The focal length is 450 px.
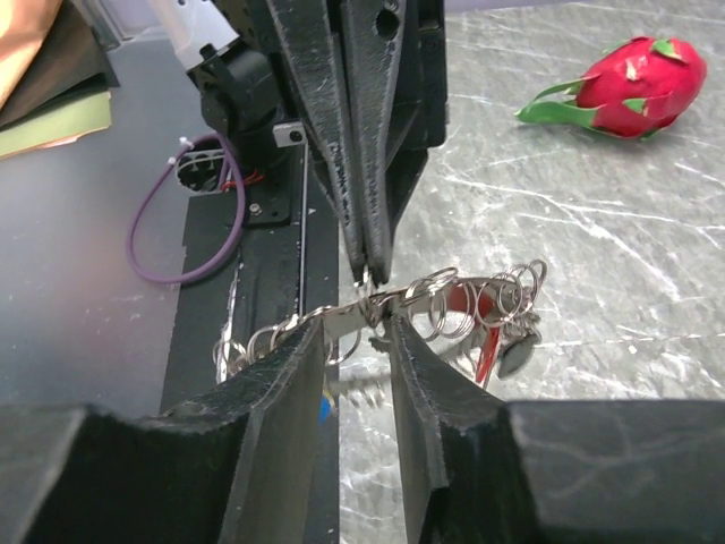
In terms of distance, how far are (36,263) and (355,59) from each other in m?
0.479

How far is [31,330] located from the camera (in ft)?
1.405

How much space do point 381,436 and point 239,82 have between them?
32.5 cm

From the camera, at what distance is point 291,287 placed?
43.3cm

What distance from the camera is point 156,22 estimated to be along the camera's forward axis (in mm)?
652

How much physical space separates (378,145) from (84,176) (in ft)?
1.691

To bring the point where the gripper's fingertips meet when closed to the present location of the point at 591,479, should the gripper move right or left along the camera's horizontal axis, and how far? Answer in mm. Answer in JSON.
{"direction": "right", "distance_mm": 21}

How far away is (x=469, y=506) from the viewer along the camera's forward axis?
43mm

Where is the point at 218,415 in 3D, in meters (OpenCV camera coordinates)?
(-0.024, 0.023, 0.071)

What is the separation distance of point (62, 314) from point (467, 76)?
534 mm

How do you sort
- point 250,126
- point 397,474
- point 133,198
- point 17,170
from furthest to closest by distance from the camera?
point 17,170
point 133,198
point 250,126
point 397,474

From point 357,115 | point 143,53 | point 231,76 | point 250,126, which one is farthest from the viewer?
point 143,53

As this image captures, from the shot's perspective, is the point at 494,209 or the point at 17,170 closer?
the point at 494,209

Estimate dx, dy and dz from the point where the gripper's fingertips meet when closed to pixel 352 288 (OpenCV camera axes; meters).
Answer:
(-0.012, 0.000, 0.281)

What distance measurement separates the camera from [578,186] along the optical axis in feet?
1.539

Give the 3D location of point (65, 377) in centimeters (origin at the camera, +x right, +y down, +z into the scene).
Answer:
(-27.8, 9.8, 40.1)

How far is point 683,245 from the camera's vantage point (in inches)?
16.77

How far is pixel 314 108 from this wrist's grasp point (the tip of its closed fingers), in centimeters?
7.3

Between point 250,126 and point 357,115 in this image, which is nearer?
point 357,115

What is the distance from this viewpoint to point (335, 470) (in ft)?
1.155

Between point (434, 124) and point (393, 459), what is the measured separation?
0.266 metres

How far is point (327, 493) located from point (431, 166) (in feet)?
1.125

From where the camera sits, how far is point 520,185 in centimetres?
47.6

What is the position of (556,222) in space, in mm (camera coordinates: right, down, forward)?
(188, -48, 449)

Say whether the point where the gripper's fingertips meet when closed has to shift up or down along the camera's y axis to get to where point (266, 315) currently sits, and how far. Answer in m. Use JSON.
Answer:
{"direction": "down", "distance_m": 0.025}

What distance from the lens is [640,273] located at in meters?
0.415

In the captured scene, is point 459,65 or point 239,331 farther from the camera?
point 459,65
